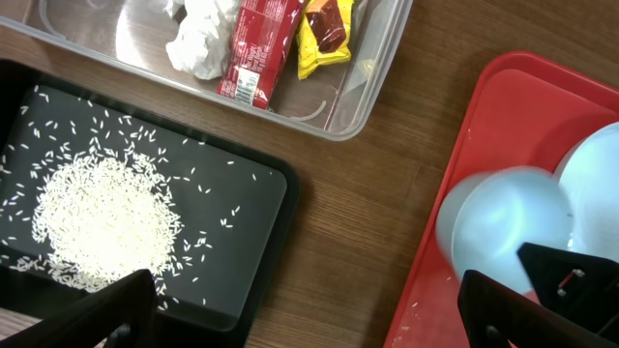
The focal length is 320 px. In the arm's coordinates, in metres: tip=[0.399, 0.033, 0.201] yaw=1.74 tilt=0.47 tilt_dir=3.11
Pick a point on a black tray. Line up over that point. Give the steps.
Black tray: at (33, 295)
Where the gripper would land: (287, 210)
Gap right in the image: about -0.224 m
Gap up in the image: about -0.075 m
Image right, in the arm's axes = (cos(yaw), sin(yaw)) = (cos(1.74), sin(1.74)) = (-0.168, 0.986)
Image up, in the arm's axes = (-sin(yaw), cos(yaw)) = (-0.986, -0.168)
Move = gap right * image right + gap up * image up = -0.224 * (-0.168, 0.986) + (-0.075) * (-0.986, -0.168) = (0.112, -0.208) m
New position = tip + move = (0.399, 0.033) + (0.112, -0.208) = (0.511, -0.175) m
Length of the move = sqrt(0.112^2 + (-0.208)^2) = 0.236 m
Lined up already (within 0.02 m)? 0.236 >= 0.02, so no
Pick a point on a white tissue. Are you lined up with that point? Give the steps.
White tissue: at (198, 51)
Where the gripper would land: (287, 210)
Gap right in the image: about -0.071 m
Gap up in the image: about 0.127 m
Image right, in the arm's axes = (cos(yaw), sin(yaw)) = (cos(1.74), sin(1.74)) = (-0.168, 0.986)
Image up, in the arm's axes = (-sin(yaw), cos(yaw)) = (-0.986, -0.168)
Move = gap right * image right + gap up * image up = -0.071 * (-0.168, 0.986) + 0.127 * (-0.986, -0.168) = (-0.113, -0.091) m
New position = tip + move = (0.399, 0.033) + (-0.113, -0.091) = (0.286, -0.058) m
Length of the move = sqrt((-0.113)^2 + (-0.091)^2) = 0.145 m
Lined up (within 0.02 m)? 0.145 >= 0.02, so no
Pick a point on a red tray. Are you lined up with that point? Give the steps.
Red tray: at (540, 106)
Where the gripper would land: (287, 210)
Gap right in the image: about 0.265 m
Gap up in the image: about 0.107 m
Image right, in the arm's axes = (cos(yaw), sin(yaw)) = (cos(1.74), sin(1.74)) = (-0.168, 0.986)
Image up, in the arm's axes = (-sin(yaw), cos(yaw)) = (-0.986, -0.168)
Move = gap right * image right + gap up * image up = 0.265 * (-0.168, 0.986) + 0.107 * (-0.986, -0.168) = (-0.150, 0.243) m
New position = tip + move = (0.399, 0.033) + (-0.150, 0.243) = (0.249, 0.276) m
Length of the move = sqrt((-0.150)^2 + 0.243^2) = 0.286 m
Lined up (within 0.02 m)? 0.286 >= 0.02, so no
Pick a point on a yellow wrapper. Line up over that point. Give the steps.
Yellow wrapper: at (323, 51)
Where the gripper would land: (287, 210)
Gap right in the image: about 0.029 m
Gap up in the image: about 0.141 m
Image right, in the arm's axes = (cos(yaw), sin(yaw)) = (cos(1.74), sin(1.74)) = (-0.168, 0.986)
Image up, in the arm's axes = (-sin(yaw), cos(yaw)) = (-0.986, -0.168)
Move = gap right * image right + gap up * image up = 0.029 * (-0.168, 0.986) + 0.141 * (-0.986, -0.168) = (-0.144, 0.005) m
New position = tip + move = (0.399, 0.033) + (-0.144, 0.005) = (0.255, 0.038) m
Length of the move = sqrt((-0.144)^2 + 0.005^2) = 0.144 m
Lined up already (within 0.02 m)? 0.144 >= 0.02, so no
